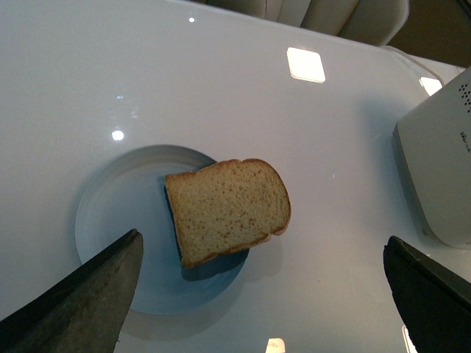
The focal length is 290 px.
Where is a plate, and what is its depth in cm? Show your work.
Location: (118, 209)
Edges: (125, 154), (184, 311)
Span in the image = √((184 − 125)² + (311 − 154)²) = 168 px
Actual span ≈ 19.4 cm
Depth = focal length × actual span ÷ span in the image = 290 × 19.4 ÷ 168 = 33.5 cm
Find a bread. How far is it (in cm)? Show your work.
Location: (227, 209)
Edges: (173, 222), (287, 193)
Span in the image = √((287 − 173)² + (222 − 193)²) = 118 px
Actual span ≈ 14.0 cm
Depth = focal length × actual span ÷ span in the image = 290 × 14.0 ÷ 118 = 34.4 cm
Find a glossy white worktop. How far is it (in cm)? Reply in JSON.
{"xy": [221, 81], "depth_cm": 48.8}
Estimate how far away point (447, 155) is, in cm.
42.5
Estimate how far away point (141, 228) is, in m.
0.336
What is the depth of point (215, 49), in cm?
51.9
